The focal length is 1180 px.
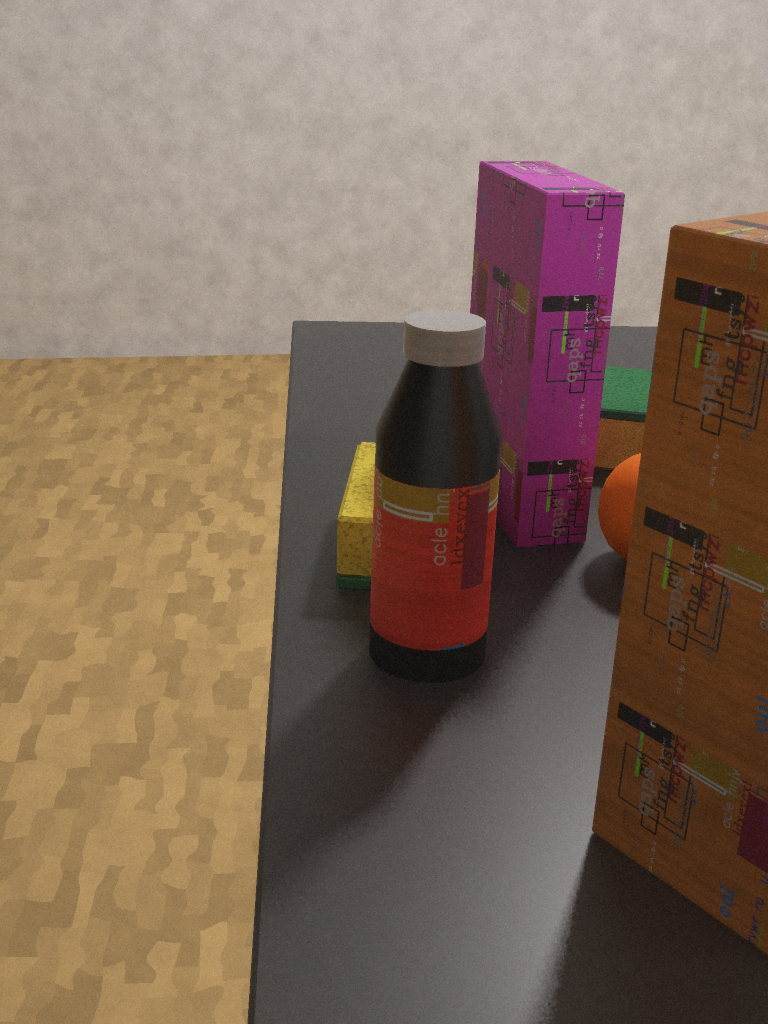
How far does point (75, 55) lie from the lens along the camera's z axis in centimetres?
287.6

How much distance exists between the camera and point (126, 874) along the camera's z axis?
1366mm

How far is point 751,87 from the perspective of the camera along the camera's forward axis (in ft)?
10.455

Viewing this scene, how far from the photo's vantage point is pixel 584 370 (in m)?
0.550

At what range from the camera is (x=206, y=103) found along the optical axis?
2.971 metres

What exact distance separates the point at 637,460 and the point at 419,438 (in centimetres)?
16.2

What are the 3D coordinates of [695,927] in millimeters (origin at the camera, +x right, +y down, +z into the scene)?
(93, 123, 350)

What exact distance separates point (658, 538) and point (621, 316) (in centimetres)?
317.3

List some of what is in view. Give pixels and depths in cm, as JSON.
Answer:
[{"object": "box", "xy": [545, 336], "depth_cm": 53.8}]

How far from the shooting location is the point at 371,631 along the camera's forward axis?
0.478 metres

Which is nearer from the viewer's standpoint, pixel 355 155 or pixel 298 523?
pixel 298 523

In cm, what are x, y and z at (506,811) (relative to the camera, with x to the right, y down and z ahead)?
(4.1, 10.1, 39.6)

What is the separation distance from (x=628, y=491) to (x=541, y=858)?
0.214 metres

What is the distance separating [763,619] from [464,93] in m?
2.975

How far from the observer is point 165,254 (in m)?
3.108

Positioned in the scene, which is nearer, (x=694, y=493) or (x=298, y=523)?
(x=694, y=493)

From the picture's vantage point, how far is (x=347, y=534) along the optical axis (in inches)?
20.66

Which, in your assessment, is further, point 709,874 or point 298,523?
point 298,523
